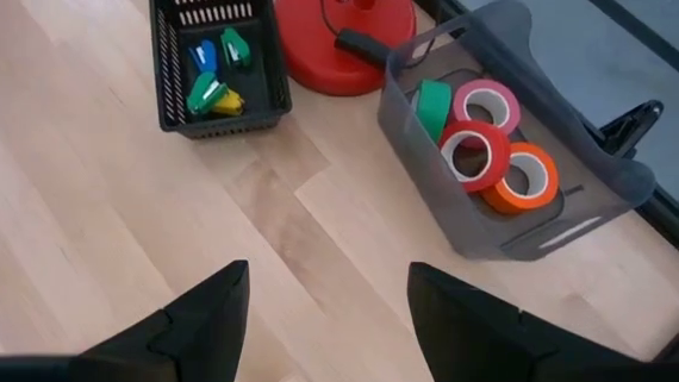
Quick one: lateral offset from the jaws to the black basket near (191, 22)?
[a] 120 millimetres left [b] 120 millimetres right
[a] 120 millimetres left
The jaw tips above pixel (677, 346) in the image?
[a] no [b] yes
[b] yes
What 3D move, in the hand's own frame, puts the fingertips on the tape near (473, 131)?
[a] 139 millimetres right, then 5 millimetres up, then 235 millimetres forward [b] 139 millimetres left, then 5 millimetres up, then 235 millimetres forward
[a] 139 millimetres right, then 5 millimetres up, then 235 millimetres forward
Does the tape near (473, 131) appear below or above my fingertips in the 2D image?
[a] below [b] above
[b] above
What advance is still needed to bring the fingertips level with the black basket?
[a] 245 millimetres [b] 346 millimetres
[b] 346 millimetres
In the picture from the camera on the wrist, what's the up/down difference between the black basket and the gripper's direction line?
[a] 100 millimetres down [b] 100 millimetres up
[b] 100 millimetres up
